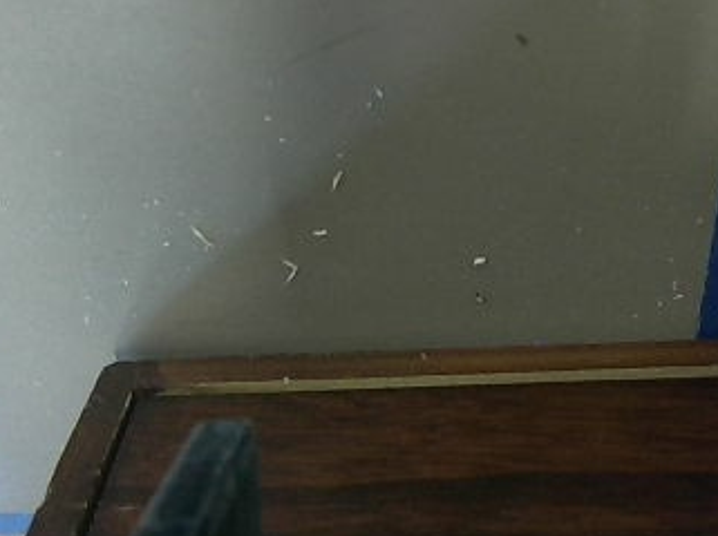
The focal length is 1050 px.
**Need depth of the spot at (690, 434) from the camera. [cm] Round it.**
28 cm

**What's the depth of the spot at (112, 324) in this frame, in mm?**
323 mm

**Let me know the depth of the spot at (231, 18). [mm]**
263 mm

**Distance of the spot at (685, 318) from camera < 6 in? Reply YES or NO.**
NO

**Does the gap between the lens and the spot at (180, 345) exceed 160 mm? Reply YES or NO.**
YES

